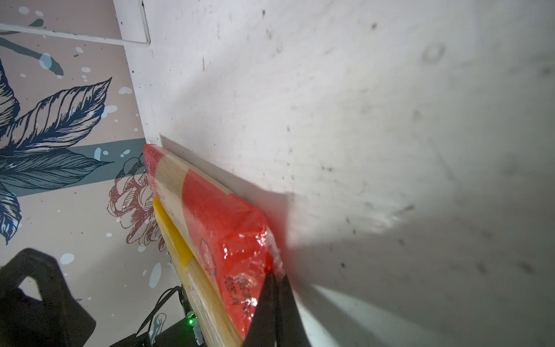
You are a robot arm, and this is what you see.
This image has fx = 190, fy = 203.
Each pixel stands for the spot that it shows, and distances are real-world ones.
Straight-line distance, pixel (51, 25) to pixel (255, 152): 0.62 meters.
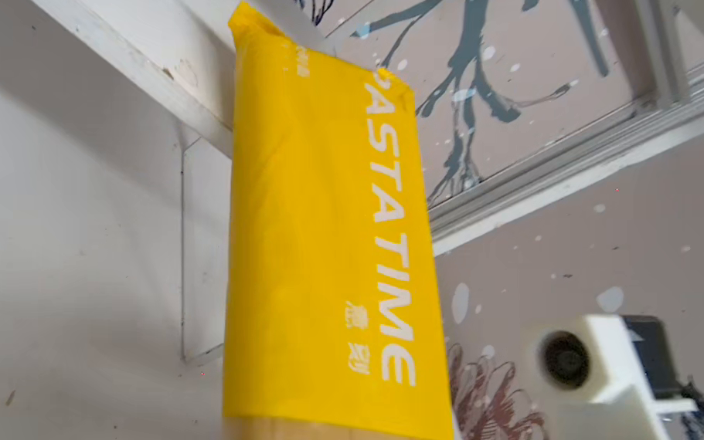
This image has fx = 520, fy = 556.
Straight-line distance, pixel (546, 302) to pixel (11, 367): 0.79 meters.
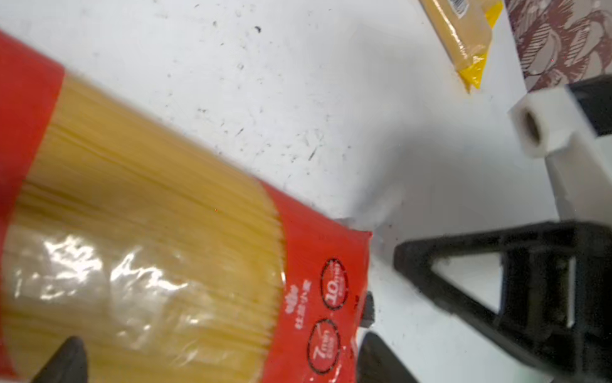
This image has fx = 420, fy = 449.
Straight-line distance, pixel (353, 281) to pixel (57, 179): 0.15 meters.
